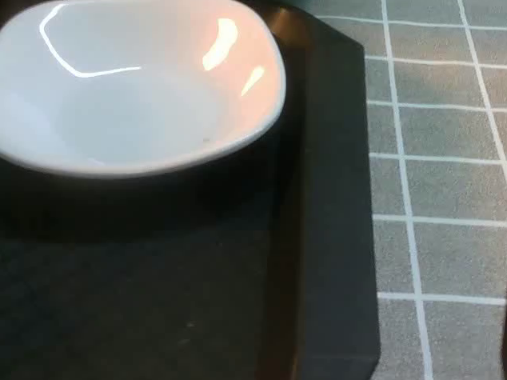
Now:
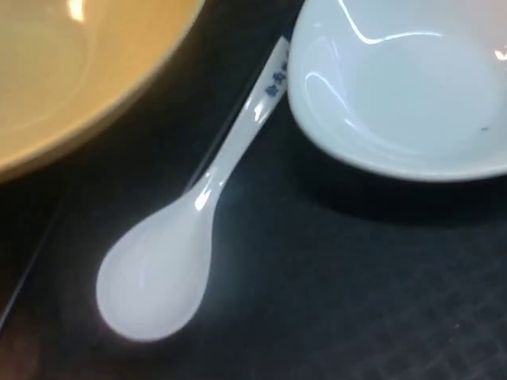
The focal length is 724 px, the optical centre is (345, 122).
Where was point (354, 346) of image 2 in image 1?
[65, 367]
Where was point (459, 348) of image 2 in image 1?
[193, 344]
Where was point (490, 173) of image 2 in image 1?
[205, 155]
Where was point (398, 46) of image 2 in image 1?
[109, 81]
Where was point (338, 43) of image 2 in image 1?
[38, 78]
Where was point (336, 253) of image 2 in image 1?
[41, 279]
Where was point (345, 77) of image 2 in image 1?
[48, 110]
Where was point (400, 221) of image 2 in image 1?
[118, 236]
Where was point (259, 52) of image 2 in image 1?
out of view
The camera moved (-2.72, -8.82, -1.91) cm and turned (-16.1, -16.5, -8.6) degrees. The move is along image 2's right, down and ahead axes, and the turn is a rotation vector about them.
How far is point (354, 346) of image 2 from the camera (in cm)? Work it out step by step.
Match in image 1: (65, 367)
Lens distortion: small
Corrected for the turn = (65, 367) rotated by (16.1, 16.5, 8.6) degrees = (279, 121)
Parallax in y = 121 - 346 = -225 px
Pixels from centre = 121 - 122 = -1 px
Depth = (focal length * move down - pixels from centre * move ahead) / parallax = (724 * (-8.82) - (-1) * (-1.91)) / (-225) = (-6385.68 - 1.91) / (-225) = -6387.59 / (-225) = 28.4 cm
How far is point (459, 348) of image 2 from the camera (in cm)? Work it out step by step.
Match in image 1: (193, 344)
Lens distortion: small
Corrected for the turn = (193, 344) rotated by (16.1, 16.5, 8.6) degrees = (392, 123)
Parallax in y = 123 - 348 = -225 px
Pixels from centre = 123 - 122 = 1 px
Depth = (focal length * move down - pixels from centre * move ahead) / parallax = (724 * (-8.82) - 1 * (-1.91)) / (-225) = (-6385.68 - (-1.91)) / (-225) = -6383.77 / (-225) = 28.4 cm
